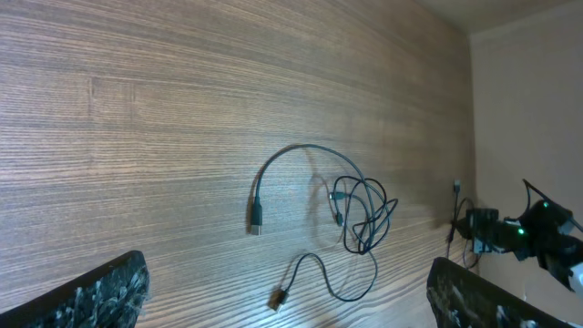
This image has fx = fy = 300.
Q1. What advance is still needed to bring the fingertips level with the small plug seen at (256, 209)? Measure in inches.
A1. 9.8 inches

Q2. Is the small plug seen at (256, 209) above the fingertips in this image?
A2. yes

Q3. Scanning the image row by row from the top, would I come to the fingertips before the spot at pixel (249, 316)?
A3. yes

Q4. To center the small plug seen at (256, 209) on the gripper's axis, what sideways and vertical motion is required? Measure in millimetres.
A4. left by 46 millimetres, then down by 148 millimetres

